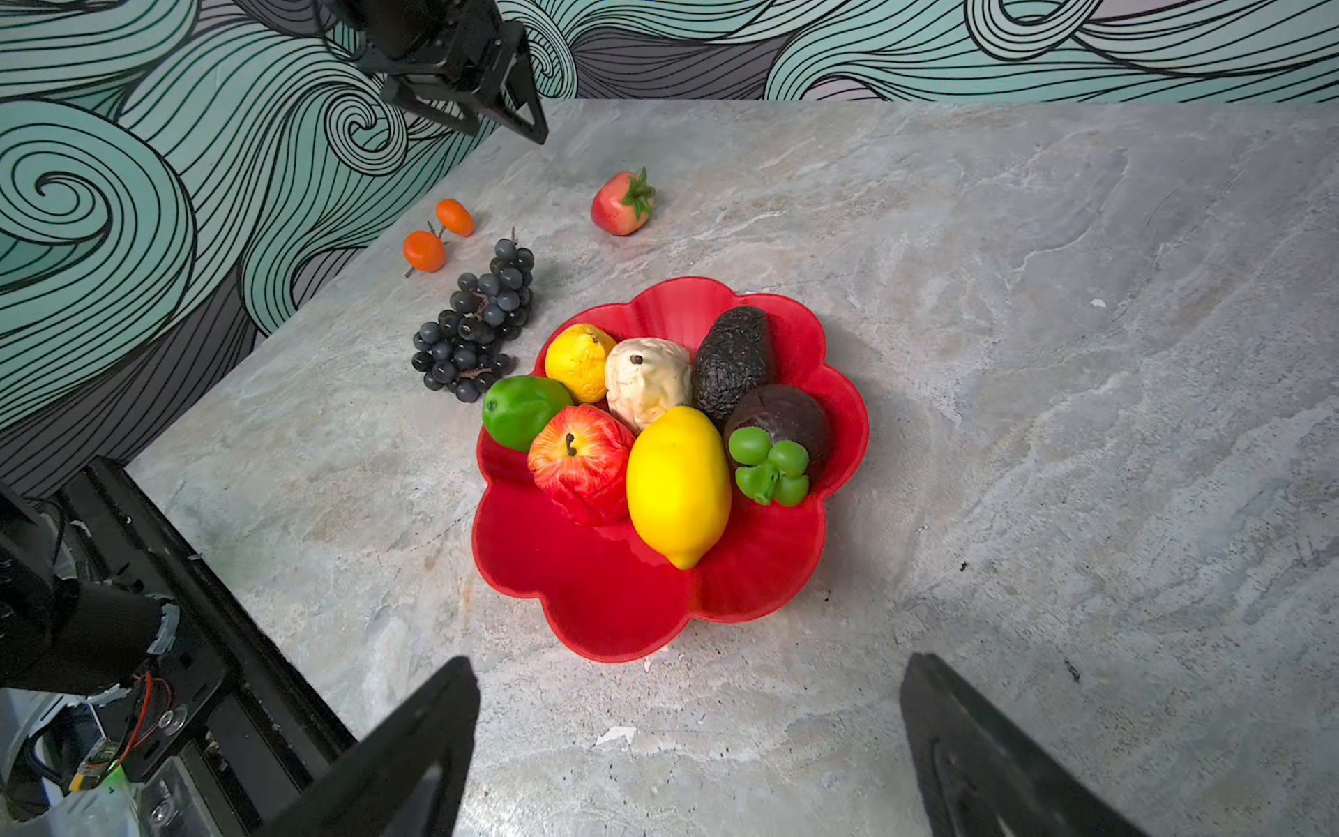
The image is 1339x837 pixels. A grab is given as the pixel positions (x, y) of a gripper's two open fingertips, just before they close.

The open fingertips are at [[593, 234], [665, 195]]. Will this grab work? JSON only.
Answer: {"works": true}

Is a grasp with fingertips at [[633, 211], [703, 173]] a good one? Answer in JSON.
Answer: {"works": false, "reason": "finger_hits_object"}

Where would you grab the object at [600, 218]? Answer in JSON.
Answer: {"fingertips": [[585, 226], [665, 199]]}

